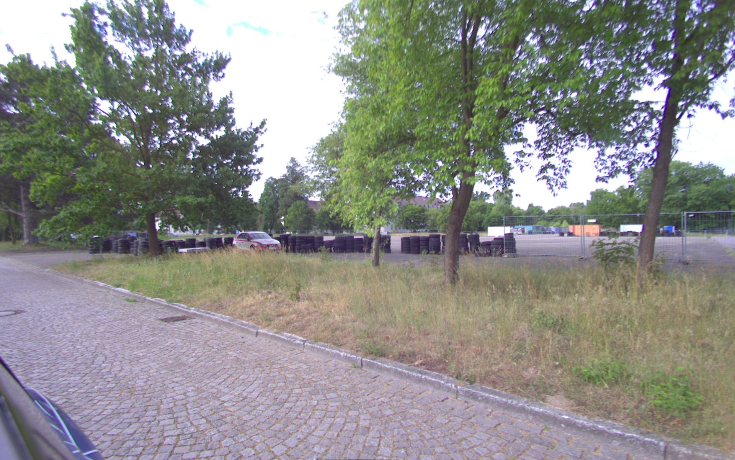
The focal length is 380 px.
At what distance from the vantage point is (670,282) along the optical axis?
6.31 metres

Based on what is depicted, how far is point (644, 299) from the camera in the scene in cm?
561

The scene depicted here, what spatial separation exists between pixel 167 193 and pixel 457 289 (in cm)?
1882

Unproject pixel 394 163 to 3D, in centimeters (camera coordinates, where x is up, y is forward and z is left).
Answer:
(104, 623, -53)

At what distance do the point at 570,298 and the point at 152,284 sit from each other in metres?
9.32

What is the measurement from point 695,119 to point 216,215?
19.7m

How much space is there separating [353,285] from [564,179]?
532 cm

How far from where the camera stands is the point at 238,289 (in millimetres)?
8412

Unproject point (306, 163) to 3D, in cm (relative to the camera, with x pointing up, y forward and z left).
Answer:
(196, 1188, 171)

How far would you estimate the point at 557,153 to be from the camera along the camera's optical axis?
867cm

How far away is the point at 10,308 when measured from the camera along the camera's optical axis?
8.41m

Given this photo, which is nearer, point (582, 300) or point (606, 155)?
point (582, 300)

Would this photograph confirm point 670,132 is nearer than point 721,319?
No

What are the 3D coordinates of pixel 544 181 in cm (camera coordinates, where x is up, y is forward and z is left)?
(104, 862, -413)

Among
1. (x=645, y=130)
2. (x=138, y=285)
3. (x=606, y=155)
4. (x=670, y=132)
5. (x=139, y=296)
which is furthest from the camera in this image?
(x=138, y=285)

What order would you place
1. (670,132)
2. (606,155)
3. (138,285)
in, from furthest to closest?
(138,285)
(606,155)
(670,132)

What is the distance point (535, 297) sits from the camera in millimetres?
6540

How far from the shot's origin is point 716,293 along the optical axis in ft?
18.2

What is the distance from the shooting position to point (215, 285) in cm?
908

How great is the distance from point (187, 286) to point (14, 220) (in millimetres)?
46428

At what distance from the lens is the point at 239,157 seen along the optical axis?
19.2 meters

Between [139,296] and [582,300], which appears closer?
[582,300]

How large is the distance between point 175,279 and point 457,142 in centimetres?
856
